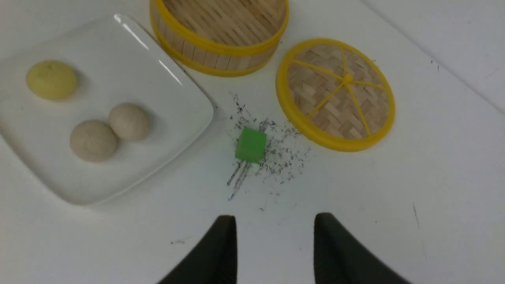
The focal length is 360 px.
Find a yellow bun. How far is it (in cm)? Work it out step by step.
Position in the image: (51, 79)
Opposite edges: (51, 60), (51, 99)
Size in pixels = 99 - 60 = 39 px
Real size ≈ 5.1 cm
Distance from the camera = focal length · real size / size in pixels = 360 · 5.1 / 39 = 47.1 cm
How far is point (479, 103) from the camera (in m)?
0.751
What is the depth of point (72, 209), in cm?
43.4
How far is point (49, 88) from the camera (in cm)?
45.5
